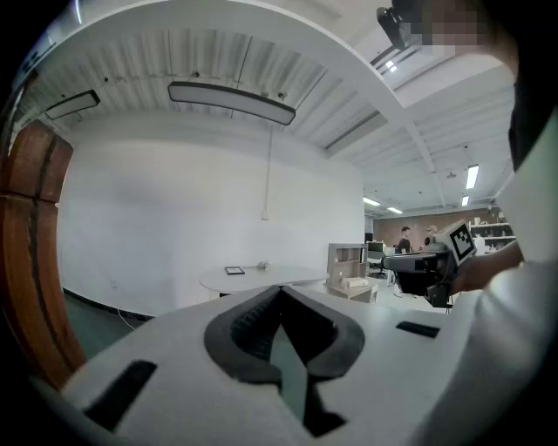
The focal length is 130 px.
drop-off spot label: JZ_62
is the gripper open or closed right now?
partly open, with a gap between the fingers
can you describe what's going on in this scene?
it's a wide fisheye view of a bright indoor workspace with white walls, a ribbed ceiling and long light fixtures. black gripper fingers stick out over a pale surface, with a round white table by the wall behind. on the right someone close by is holding a dark device with a black and white marker on it, and there are people and shelves in the background.
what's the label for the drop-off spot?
JZ_62
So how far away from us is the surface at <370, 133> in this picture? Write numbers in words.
one hundred thirty-two centimetres
